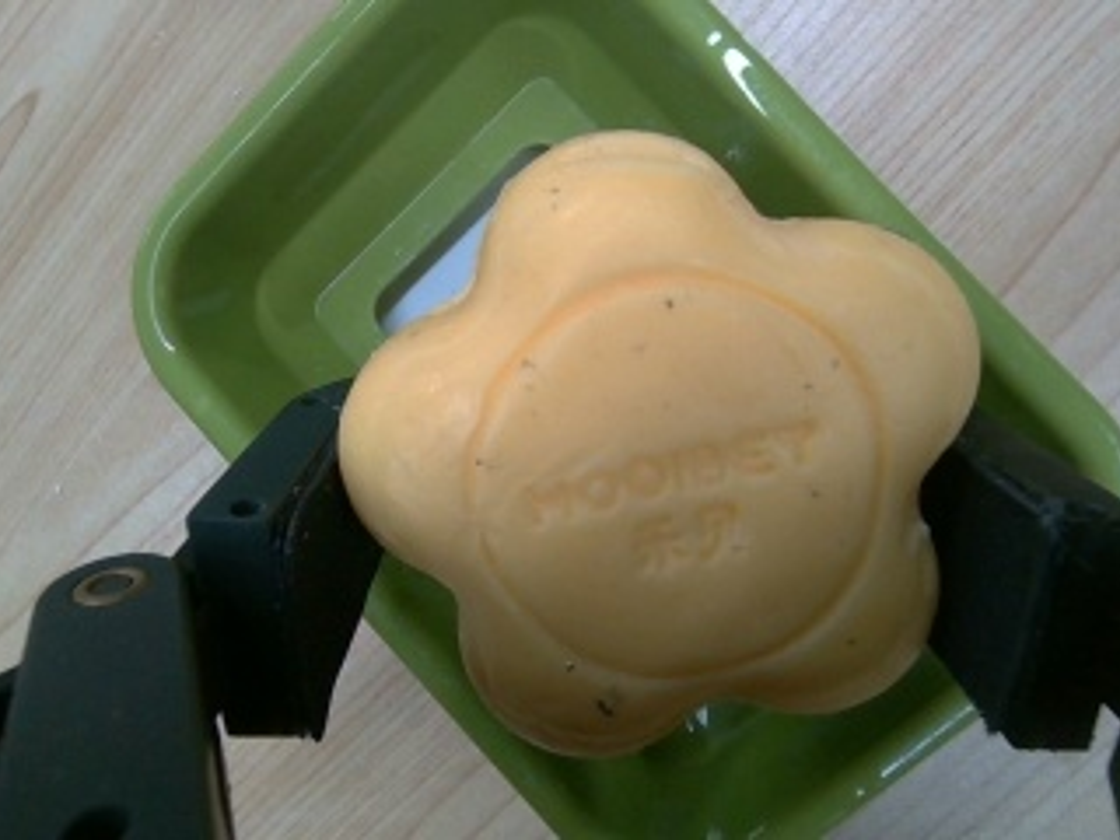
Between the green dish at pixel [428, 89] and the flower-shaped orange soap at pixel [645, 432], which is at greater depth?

the green dish

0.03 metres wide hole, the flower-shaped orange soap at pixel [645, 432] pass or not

no

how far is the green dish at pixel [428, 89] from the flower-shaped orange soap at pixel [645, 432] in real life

about 0.085 metres

